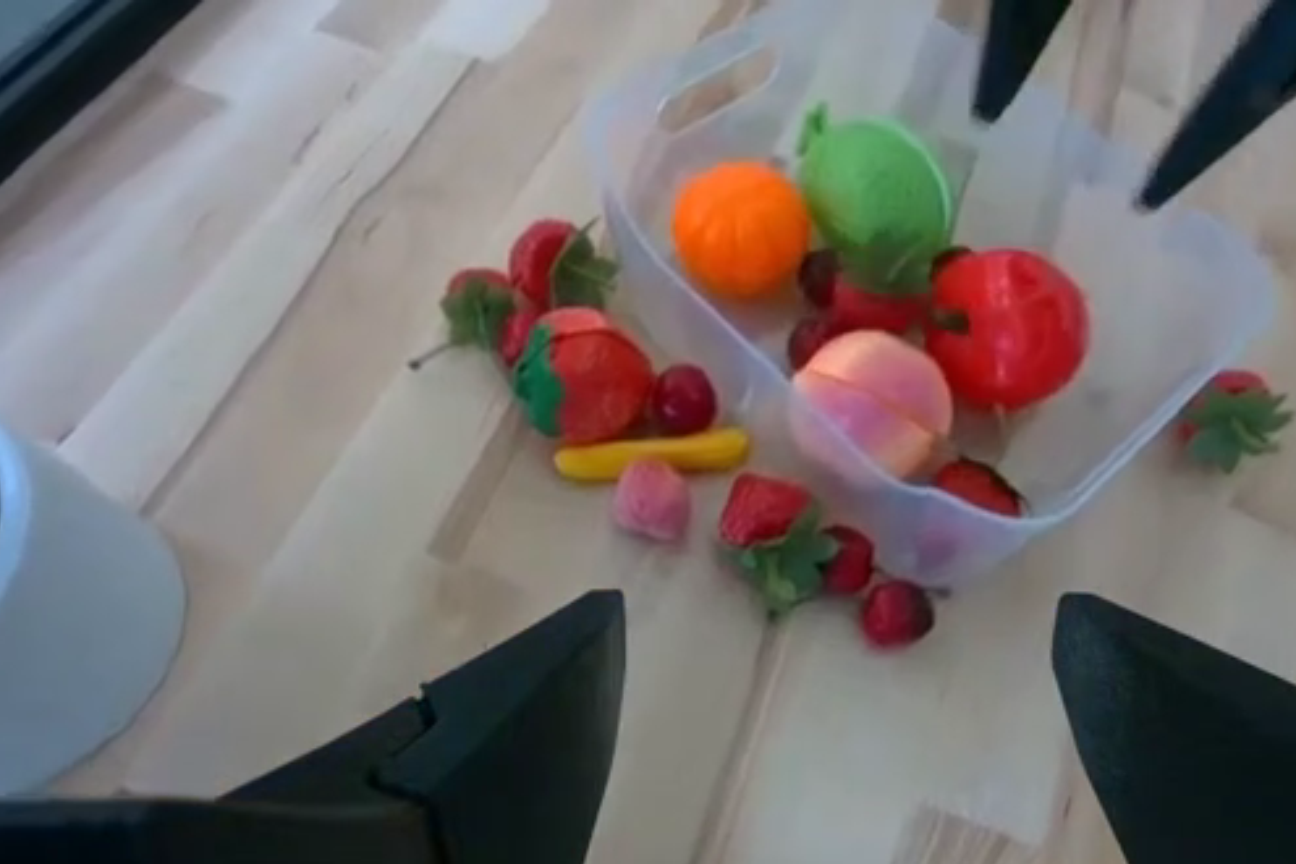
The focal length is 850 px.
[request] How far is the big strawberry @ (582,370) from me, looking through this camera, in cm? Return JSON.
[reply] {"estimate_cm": 28}
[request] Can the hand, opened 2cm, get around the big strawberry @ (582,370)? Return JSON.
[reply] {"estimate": false}
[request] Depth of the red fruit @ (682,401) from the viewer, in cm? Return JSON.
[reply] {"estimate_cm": 30}
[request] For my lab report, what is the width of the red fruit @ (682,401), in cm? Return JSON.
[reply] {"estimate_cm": 2}
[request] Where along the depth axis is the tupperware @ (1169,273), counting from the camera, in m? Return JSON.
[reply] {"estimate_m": 0.37}
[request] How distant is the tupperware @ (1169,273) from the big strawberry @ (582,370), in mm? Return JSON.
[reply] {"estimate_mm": 259}
